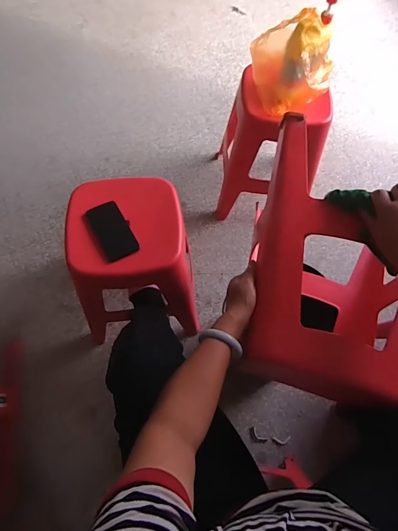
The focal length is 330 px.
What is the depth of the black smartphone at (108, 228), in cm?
83.1
